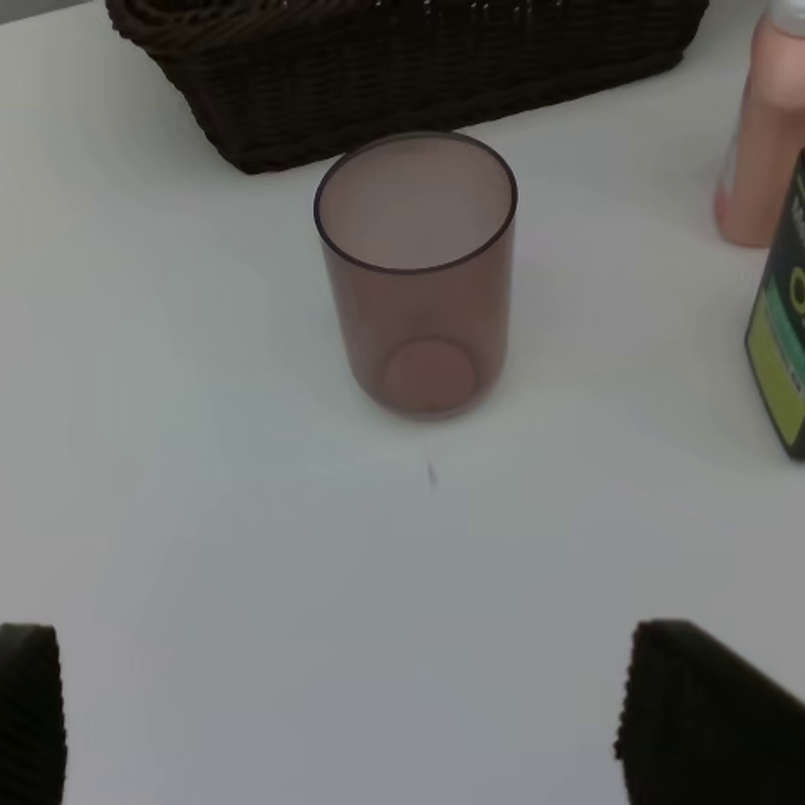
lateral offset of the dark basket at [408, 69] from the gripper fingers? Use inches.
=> 1.6 inches to the right
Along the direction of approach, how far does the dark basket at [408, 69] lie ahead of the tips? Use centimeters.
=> Roughly 37.7 centimeters
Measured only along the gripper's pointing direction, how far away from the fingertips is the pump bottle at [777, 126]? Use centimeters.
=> Roughly 29.1 centimeters
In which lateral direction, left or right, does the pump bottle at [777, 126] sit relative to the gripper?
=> Right
